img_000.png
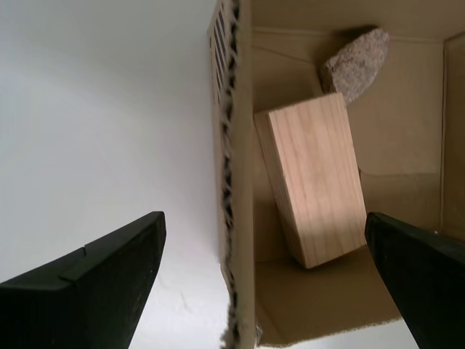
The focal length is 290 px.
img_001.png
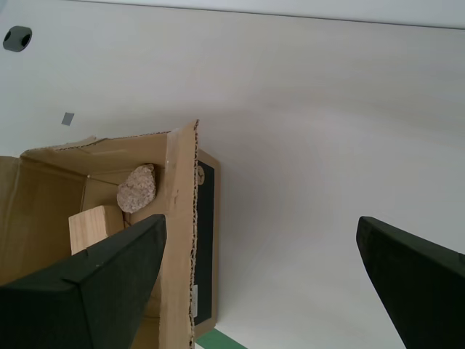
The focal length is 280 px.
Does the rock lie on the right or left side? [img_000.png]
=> Right.
